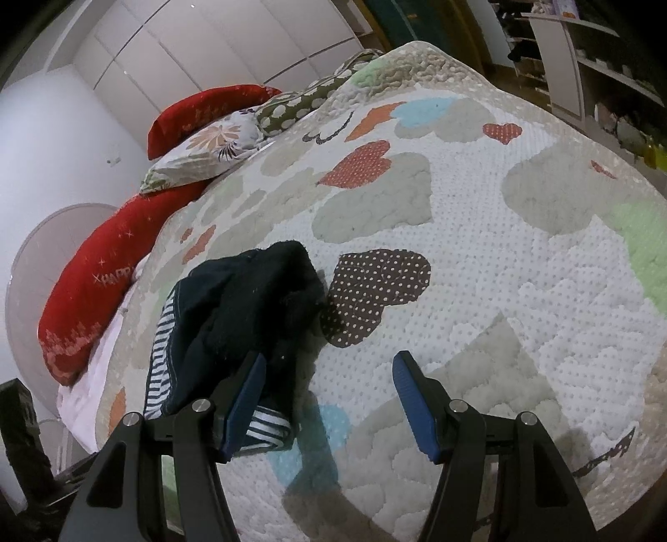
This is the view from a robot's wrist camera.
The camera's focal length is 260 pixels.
When you look at this picture and think about how far things are from the camera, which would you say is nearer, pixel [406, 367] or pixel [511, 252]?
[A] pixel [511, 252]
[B] pixel [406, 367]
B
distance camera pixel [135, 168]
[A] 2.26 m
[B] 3.20 m
[C] 1.60 m
[D] 1.13 m
C
What's the 3D distance pixel [431, 172] to pixel [511, 252]?
[A] 0.05 m
[B] 0.11 m
B
What's the distance from my viewpoint to pixel [461, 109]?
[A] 0.22 m
[B] 0.44 m
[C] 0.89 m
[D] 1.79 m
A
What distance separates pixel [474, 114] from the camera?
[A] 0.10 m
[B] 0.05 m
[C] 0.02 m
[D] 0.21 m
D
Guess how far pixel [280, 164] is from the lens.
[A] 0.41 m
[B] 0.76 m
A
In this picture, how far from the camera is pixel [431, 172]?
[A] 0.19 m
[B] 0.30 m
A
